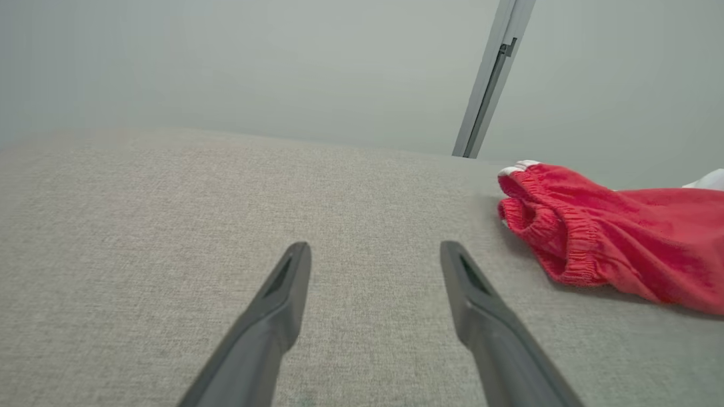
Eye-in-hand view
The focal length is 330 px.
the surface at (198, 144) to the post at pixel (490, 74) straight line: 581 mm
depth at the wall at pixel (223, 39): 617 mm
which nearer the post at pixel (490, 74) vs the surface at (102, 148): the surface at (102, 148)
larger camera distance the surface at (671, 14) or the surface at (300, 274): the surface at (671, 14)
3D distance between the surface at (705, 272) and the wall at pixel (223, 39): 732 mm
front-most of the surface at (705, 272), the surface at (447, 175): the surface at (705, 272)
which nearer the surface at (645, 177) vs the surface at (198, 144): the surface at (198, 144)
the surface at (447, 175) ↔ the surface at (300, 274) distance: 305 mm
